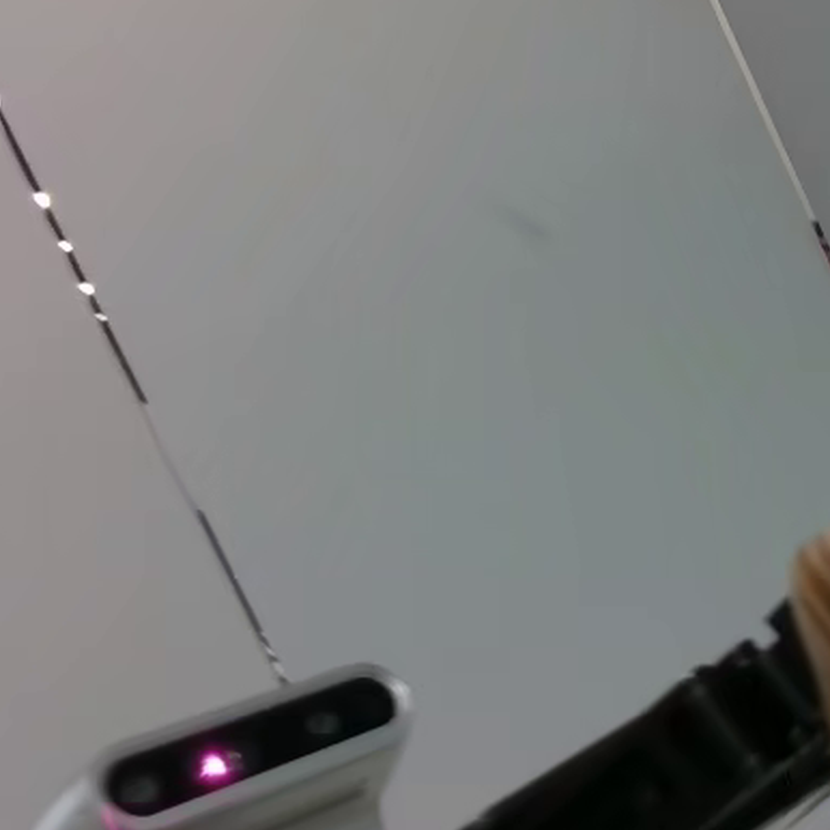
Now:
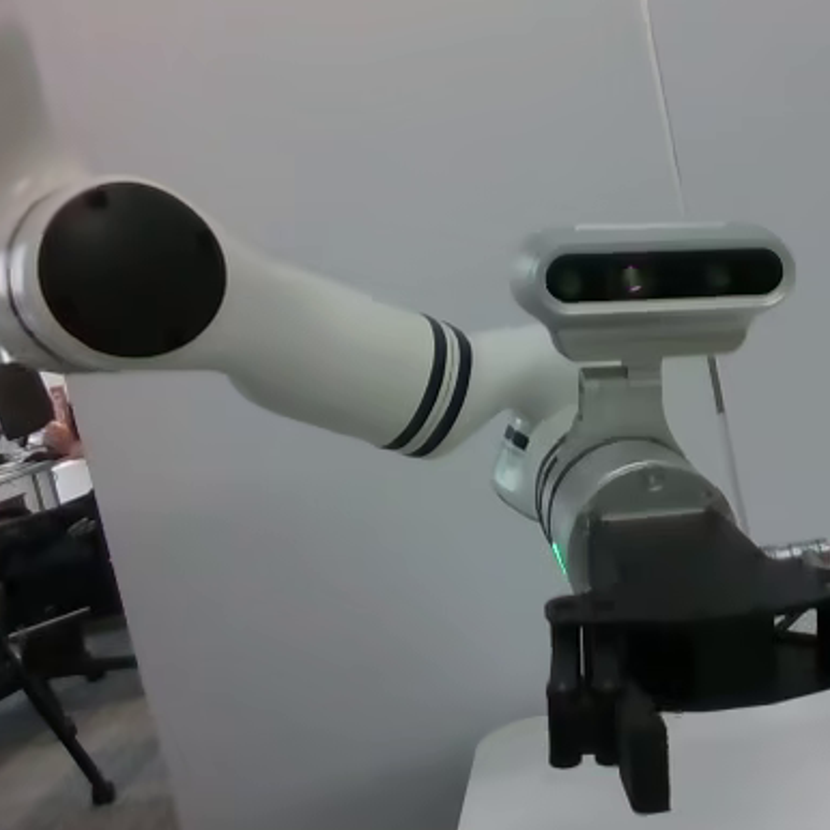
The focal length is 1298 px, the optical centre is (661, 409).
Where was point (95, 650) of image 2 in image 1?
out of view
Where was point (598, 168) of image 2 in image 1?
[121, 574]
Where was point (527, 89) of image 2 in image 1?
[10, 510]
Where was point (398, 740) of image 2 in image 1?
out of view
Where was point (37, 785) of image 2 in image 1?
out of view
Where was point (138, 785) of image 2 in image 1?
out of view
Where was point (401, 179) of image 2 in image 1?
out of view
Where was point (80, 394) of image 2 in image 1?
out of view
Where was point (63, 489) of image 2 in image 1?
out of view
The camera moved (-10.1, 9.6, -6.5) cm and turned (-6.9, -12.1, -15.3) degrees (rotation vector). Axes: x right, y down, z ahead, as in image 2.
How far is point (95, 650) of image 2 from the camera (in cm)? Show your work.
Same point in image 1: out of view, so can't triangulate
Estimated depth ≈ 402.9 cm
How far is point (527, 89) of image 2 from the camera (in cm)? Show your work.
Same point in image 1: (10, 510)
Lens distortion: too large to triangulate
Estimated depth ≈ 82.5 cm
